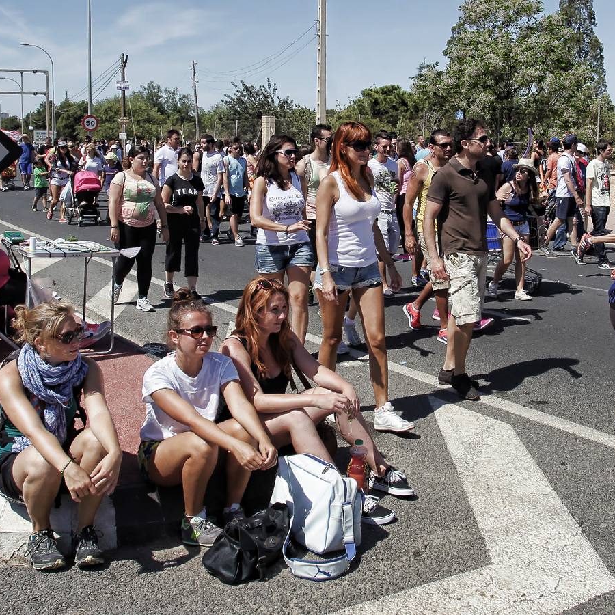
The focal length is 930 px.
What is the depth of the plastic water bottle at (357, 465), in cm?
451.2
